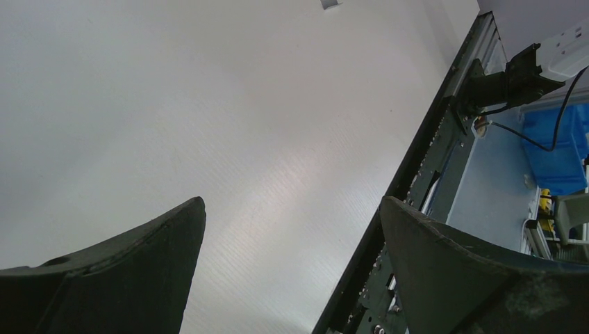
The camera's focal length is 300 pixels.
From the camera, how far is point (x=305, y=184)? -> about 332 millimetres
From the camera, how far is point (x=47, y=69)? -> about 196 millimetres
From the camera, how far is point (x=403, y=92)? -> about 476 millimetres
From the camera, how far is point (x=424, y=69)? -> about 525 millimetres
From the camera, how far is point (x=425, y=274)? -> about 99 millimetres
